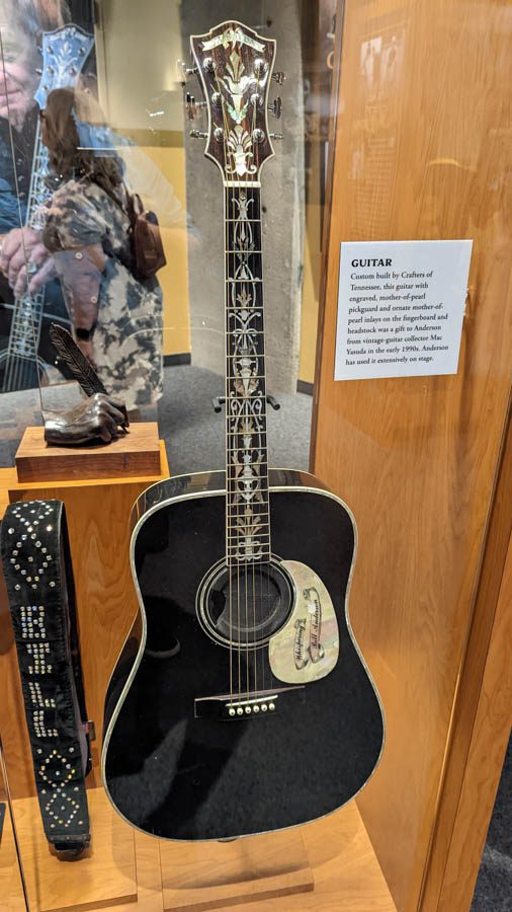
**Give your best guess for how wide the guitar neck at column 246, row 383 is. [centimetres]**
roughly 4.6 cm

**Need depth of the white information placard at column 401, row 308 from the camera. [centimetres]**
Its depth is about 126.3 cm.

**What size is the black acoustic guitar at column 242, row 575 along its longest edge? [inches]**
Looks like 41.9 in.

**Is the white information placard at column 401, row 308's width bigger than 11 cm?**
Yes.

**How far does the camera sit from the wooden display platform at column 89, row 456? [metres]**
Approximately 1.262 m.

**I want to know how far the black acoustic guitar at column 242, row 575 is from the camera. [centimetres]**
The camera is 116.6 cm from the black acoustic guitar at column 242, row 575.

